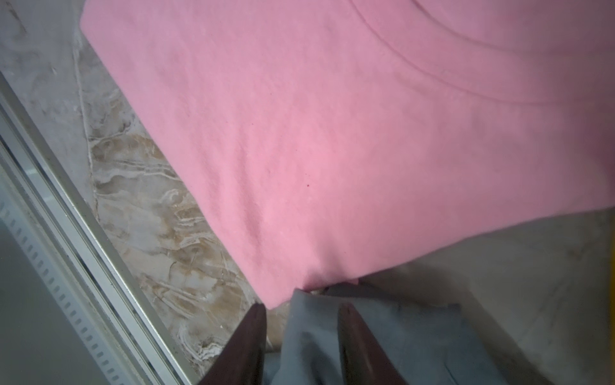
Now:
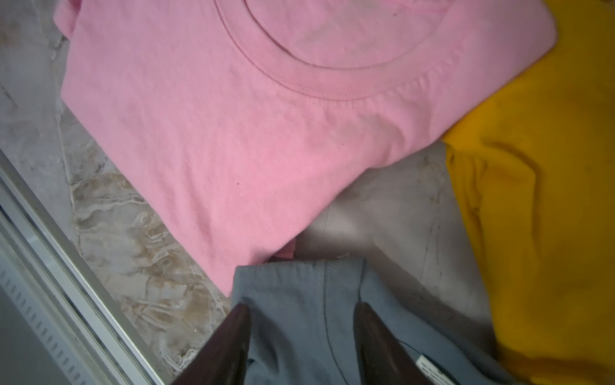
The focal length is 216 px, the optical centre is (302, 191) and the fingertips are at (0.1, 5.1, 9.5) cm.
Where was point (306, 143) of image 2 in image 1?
[429, 155]
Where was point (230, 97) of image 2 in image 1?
[318, 67]
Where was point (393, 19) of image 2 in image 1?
out of view
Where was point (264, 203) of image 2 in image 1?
[340, 218]
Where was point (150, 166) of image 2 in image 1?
[193, 140]
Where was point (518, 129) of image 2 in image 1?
out of view
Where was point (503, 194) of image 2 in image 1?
out of view
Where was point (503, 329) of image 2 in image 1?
out of view
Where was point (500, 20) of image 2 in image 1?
out of view
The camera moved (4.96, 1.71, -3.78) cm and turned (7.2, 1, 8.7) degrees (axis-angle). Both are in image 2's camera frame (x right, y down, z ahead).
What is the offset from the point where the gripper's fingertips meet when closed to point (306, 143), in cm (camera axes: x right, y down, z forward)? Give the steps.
Match in image 1: (429, 155)
Lens distortion: small
With the camera's turn undone = (429, 155) rotated by (-7.2, -1, -8.7) degrees = (417, 165)
Disparity in x = 417 - 306 = 111 px
Pixels from centre = 417 - 302 = 115 px
Depth = (focal length * move right - pixels from centre * move ahead) / disparity = (216 * 4.96 - 115 * (-3.78)) / 111 = (1071.36 - (-434.7)) / 111 = 1506.06 / 111 = 13.6 cm
Right of the camera ~ 0.2 cm
Down from the camera ~ -2.8 cm
From the fingertips = (right, down, depth) - fingertips = (0.2, -2.8, 13.6) - (0.1, 5.1, 9.5) = (0.1, -7.9, 4.1) cm
Between the fingers? no
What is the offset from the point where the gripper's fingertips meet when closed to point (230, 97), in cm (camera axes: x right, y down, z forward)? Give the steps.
Match in image 1: (318, 67)
Lens distortion: small
With the camera's turn undone = (318, 67) rotated by (-7.2, -1, -8.7) degrees = (298, 100)
Disparity in x = 298 - 230 = 68 px
Pixels from centre = 298 - 302 = -4 px
Depth = (focal length * move right - pixels from centre * move ahead) / disparity = (216 * 4.96 - (-4) * (-3.78)) / 68 = (1071.36 - 15.12) / 68 = 1056.24 / 68 = 15.5 cm
Right of the camera ~ -5.2 cm
Down from the camera ~ -6.2 cm
From the fingertips = (right, down, depth) - fingertips = (-5.2, -6.2, 15.5) - (0.1, 5.1, 9.5) = (-5.3, -11.3, 6.0) cm
Between the fingers? no
